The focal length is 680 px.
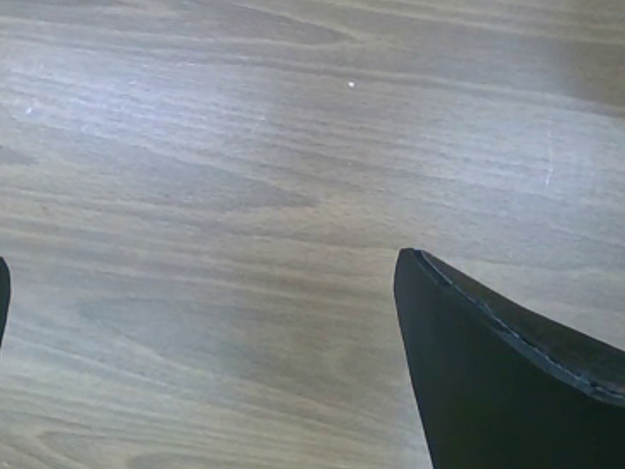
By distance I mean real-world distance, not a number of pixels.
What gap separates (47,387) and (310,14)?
0.692 ft

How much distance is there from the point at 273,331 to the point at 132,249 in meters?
0.074

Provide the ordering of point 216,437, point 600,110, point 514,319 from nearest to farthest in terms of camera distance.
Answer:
point 514,319 → point 600,110 → point 216,437

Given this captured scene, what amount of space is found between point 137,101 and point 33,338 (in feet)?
0.402

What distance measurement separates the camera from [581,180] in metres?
0.290

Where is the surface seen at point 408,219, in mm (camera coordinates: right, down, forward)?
(40, -7, 295)

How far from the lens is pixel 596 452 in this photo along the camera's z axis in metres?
0.076

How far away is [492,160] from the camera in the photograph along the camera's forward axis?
29.1 centimetres

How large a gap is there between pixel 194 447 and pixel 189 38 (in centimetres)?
18.5

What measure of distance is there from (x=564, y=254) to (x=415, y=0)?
0.399ft

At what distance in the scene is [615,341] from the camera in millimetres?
294

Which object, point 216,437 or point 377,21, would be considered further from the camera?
point 216,437

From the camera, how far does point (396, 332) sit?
300 mm

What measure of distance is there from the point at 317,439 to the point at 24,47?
0.224 meters

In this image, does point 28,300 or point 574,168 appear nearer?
point 574,168

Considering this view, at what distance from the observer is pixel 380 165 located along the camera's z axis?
0.294m

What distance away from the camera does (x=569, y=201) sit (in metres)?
0.291

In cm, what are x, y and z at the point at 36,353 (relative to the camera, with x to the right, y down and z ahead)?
(-13.1, 5.7, 31.2)

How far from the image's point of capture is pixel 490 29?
0.287 m

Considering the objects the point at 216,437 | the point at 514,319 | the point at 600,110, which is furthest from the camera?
the point at 216,437

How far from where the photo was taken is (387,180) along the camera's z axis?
29.5cm

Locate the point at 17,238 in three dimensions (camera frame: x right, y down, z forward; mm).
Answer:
(-140, 3, 308)

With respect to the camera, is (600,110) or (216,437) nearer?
(600,110)
